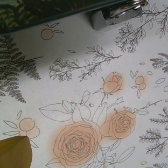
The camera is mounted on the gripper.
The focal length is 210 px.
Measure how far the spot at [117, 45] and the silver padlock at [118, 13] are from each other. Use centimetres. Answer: 3.9
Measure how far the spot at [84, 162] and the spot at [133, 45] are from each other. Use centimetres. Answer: 10.6
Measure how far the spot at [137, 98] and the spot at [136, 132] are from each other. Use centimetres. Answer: 3.2
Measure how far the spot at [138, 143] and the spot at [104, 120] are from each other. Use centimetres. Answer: 4.5
